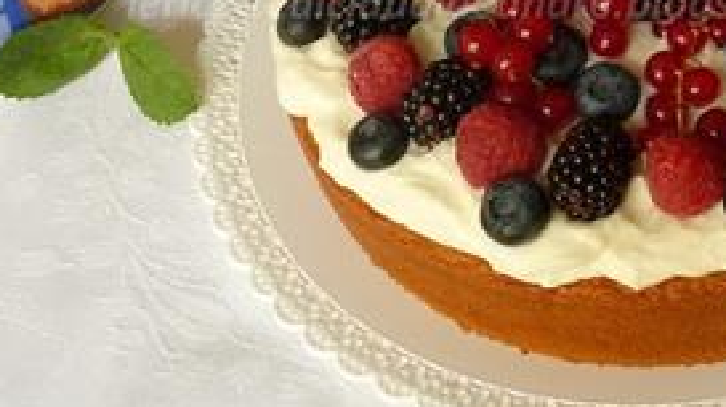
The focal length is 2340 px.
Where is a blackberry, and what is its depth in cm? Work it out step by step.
Pixel: (591, 168)
Edges: (575, 219), (610, 121)
Span in the image = √((610 - 575)² + (219 - 121)²) = 104 px
Physical span ≈ 2.9 cm
Depth = focal length × physical span / span in the image = 2340 × 2.9 / 104 = 65.2 cm
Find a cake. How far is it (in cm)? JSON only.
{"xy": [660, 35], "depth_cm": 70.1}
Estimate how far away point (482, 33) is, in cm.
69.4
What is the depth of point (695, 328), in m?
0.680
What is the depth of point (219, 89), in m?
0.795
